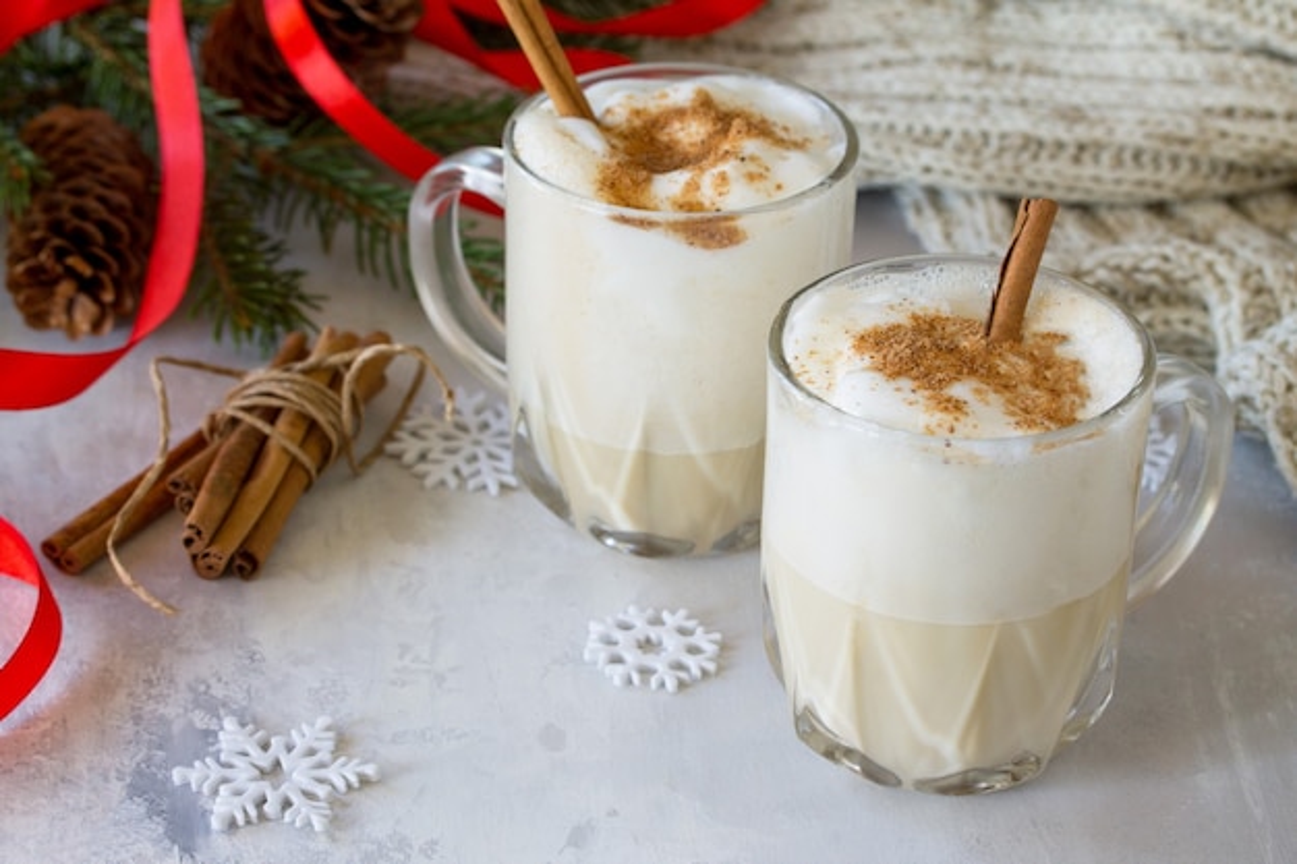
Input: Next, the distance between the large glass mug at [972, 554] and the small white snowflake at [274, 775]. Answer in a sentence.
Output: My estimate is 16.3 centimeters.
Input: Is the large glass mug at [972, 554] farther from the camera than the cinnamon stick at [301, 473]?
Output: No.
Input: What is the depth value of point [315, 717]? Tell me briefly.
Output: Somewhere near 60.4 centimeters.
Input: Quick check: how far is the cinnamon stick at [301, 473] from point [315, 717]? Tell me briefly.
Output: Roughly 8.7 centimeters in a straight line.
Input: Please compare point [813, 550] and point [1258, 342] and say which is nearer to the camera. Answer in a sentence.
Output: It looks like point [813, 550] is nearer.
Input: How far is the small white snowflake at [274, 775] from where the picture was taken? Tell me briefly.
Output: 58.7 centimeters.
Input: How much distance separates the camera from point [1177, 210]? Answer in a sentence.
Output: That's 78.0 centimeters.
